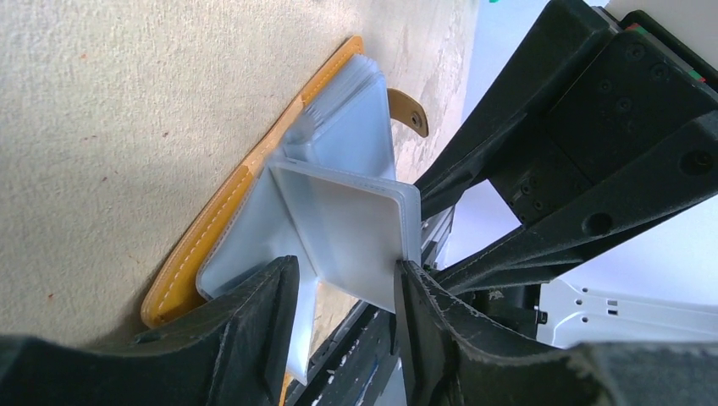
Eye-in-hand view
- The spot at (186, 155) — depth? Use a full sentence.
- The z-distance from the camera to the spot at (186, 155) is 0.105 meters.
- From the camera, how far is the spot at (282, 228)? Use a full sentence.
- In camera coordinates, the spot at (282, 228) has a depth of 0.151 meters.
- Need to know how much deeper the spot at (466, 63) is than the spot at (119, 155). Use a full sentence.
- How much farther the spot at (466, 63) is than the spot at (119, 155) from the camera: 0.484 meters.
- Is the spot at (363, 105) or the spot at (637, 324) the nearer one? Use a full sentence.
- Comparing the spot at (363, 105) and the spot at (637, 324), the smaller distance from the camera belongs to the spot at (363, 105).
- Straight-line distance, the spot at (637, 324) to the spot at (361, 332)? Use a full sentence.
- The estimated distance from the spot at (361, 332) to the spot at (637, 324) is 0.275 meters.
